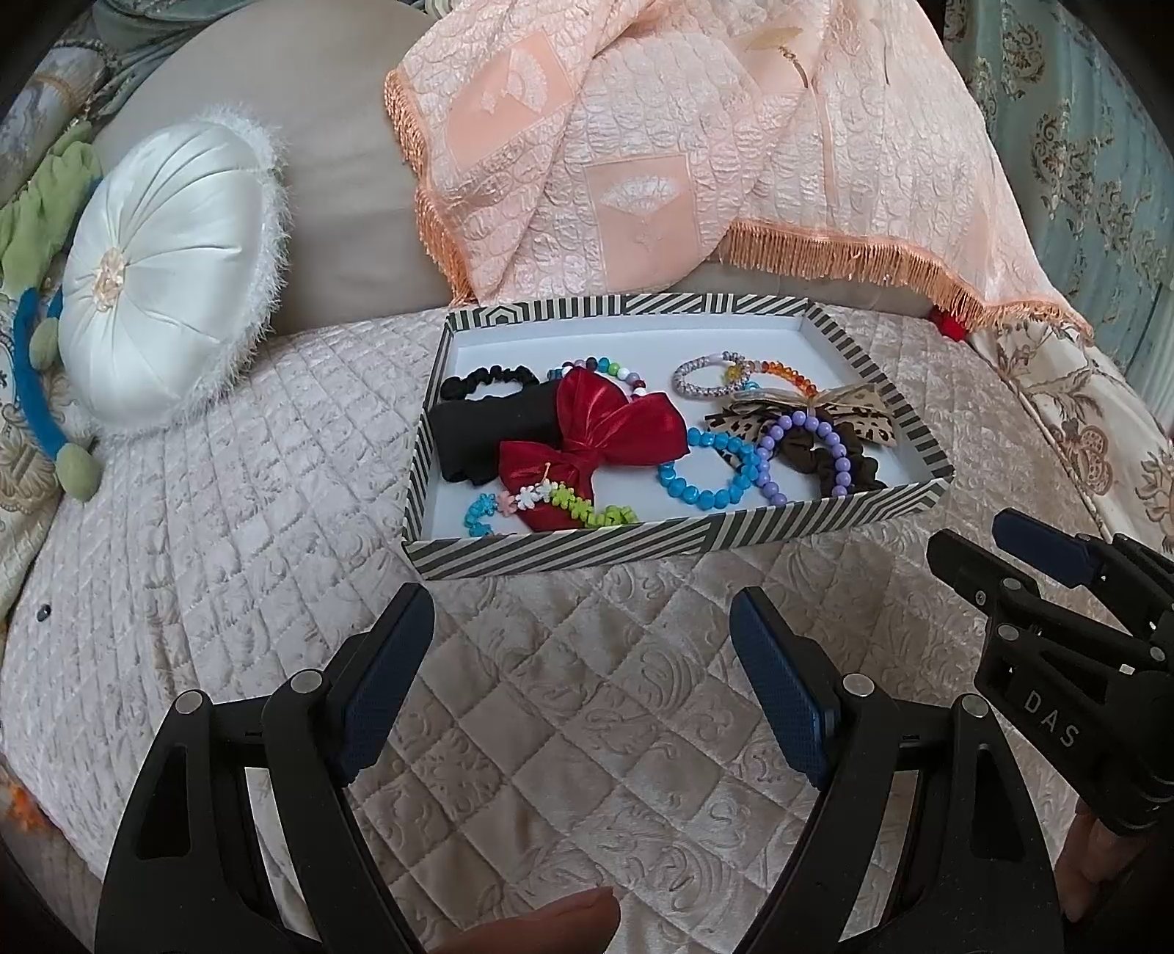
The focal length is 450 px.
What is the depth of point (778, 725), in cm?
7.6
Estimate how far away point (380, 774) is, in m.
0.150
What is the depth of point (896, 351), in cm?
37.1
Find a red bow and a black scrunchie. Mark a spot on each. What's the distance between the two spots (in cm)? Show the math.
Red bow: at (605, 428), depth ≈ 25.2 cm
Black scrunchie: at (467, 428), depth ≈ 24.5 cm
Offset across the image ≈ 7.7 cm
Depth offset = 25.2 − 24.5 = 0.7 cm
Total distance = √(offset across the image² + depth offset²) = √(7.7² + 0.7²) = 7.7 cm
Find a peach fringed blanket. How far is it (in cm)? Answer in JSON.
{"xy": [588, 147], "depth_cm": 34.5}
